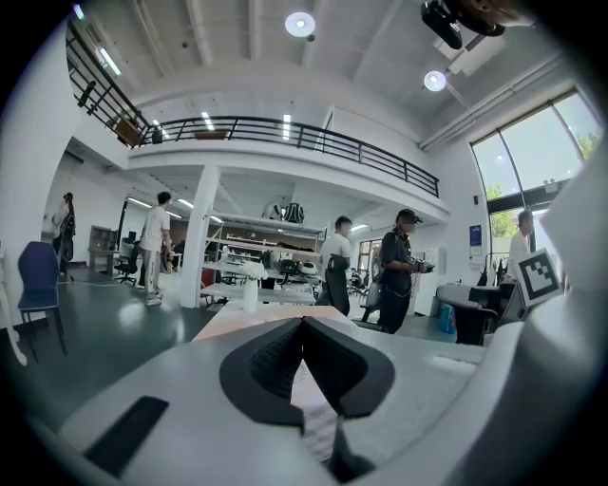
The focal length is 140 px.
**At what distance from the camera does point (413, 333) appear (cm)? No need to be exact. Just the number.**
182

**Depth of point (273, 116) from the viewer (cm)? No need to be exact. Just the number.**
392

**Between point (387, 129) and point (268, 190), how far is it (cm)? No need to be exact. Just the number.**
350

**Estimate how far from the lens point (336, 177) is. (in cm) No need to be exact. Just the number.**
219

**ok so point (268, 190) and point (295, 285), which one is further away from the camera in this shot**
point (268, 190)

